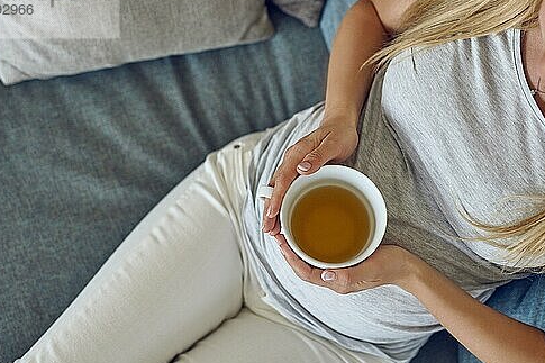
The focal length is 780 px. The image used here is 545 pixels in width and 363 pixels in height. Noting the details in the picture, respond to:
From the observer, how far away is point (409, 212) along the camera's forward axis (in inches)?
39.4

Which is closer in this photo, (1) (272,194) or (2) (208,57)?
(1) (272,194)

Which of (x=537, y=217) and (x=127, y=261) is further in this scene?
(x=127, y=261)

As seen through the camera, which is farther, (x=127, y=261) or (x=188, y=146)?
(x=188, y=146)

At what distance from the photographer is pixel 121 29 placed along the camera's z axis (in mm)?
1219

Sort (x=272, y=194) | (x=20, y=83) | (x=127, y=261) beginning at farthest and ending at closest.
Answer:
(x=20, y=83) > (x=127, y=261) > (x=272, y=194)

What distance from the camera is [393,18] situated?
109 centimetres

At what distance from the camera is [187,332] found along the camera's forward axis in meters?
1.10

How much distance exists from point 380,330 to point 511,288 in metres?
0.22

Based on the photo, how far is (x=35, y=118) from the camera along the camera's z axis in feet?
4.15

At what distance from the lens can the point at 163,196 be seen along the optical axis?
127 cm

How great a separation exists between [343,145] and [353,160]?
0.15 feet

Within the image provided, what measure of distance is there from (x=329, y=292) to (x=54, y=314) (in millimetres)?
429

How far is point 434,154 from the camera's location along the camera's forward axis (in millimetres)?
977

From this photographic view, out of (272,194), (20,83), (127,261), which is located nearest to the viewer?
(272,194)

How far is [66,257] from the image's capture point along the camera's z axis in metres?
1.20

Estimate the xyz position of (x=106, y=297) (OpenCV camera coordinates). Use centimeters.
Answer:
(-23, 16, 106)

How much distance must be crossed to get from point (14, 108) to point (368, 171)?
0.61m

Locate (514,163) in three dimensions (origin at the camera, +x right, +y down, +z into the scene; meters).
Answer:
(0.29, -0.02, 0.93)

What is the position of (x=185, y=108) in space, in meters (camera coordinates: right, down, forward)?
(-0.14, -0.12, 1.30)

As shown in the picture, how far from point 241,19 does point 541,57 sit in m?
0.58

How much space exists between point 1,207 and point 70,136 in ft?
0.51

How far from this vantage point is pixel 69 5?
1178 millimetres
